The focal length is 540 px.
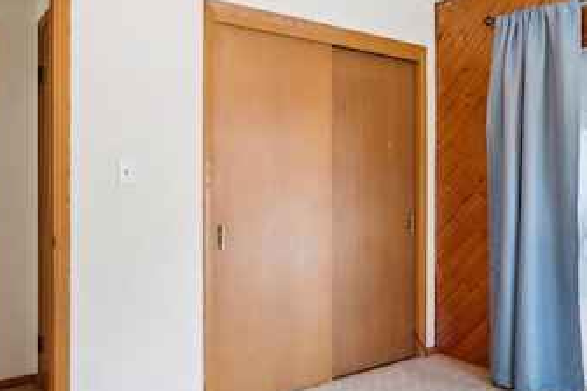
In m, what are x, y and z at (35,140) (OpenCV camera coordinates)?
(-1.58, -0.34, 3.39)

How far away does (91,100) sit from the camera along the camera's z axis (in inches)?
96.9

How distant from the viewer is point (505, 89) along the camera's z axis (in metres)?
3.05

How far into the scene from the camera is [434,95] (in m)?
3.72

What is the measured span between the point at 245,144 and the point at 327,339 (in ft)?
4.23

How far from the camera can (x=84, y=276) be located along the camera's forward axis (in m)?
2.46

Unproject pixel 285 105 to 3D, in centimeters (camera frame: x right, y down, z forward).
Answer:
(-4, -52, 309)

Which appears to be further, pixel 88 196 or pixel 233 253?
pixel 233 253

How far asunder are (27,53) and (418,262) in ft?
9.30

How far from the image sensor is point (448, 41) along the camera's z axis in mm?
3639

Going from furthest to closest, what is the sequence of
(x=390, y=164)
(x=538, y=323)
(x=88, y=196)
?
(x=390, y=164) > (x=538, y=323) > (x=88, y=196)

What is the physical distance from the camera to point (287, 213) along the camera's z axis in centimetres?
311

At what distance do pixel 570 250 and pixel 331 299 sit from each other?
1.38 m

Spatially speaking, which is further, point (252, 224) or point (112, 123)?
point (252, 224)

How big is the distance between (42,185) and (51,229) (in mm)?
898

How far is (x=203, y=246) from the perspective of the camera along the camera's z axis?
277cm

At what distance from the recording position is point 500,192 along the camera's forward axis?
3101 millimetres

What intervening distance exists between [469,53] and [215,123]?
178 cm

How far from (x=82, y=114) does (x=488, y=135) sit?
7.32 feet

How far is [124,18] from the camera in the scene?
8.34 feet

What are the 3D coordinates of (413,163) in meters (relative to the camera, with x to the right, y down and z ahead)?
(0.83, -0.22, 3.69)

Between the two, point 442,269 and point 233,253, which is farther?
point 442,269

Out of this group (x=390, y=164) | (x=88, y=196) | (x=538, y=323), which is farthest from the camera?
(x=390, y=164)
